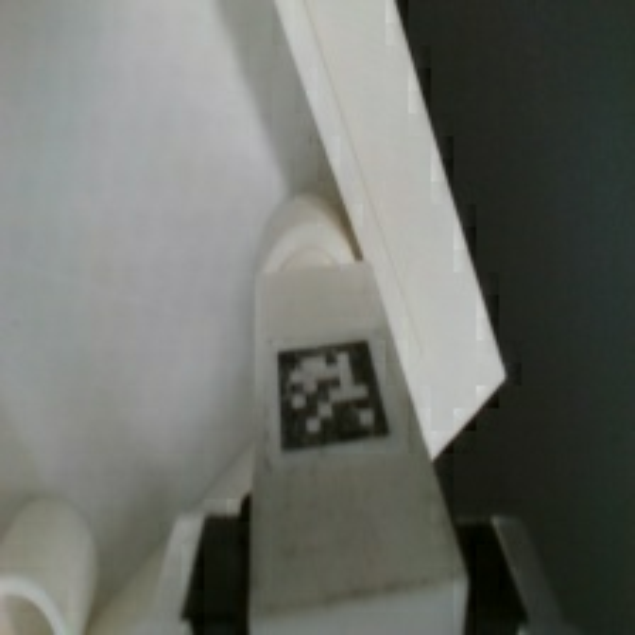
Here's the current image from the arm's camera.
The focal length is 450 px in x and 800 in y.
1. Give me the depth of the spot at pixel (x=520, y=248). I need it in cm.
16.9
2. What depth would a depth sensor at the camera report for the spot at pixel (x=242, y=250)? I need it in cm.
15.8
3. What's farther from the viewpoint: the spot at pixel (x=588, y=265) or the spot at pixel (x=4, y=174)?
spot at pixel (x=588, y=265)
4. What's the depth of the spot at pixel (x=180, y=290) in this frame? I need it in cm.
15.9
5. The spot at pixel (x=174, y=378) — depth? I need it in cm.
16.5
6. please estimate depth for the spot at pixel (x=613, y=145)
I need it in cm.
16.5
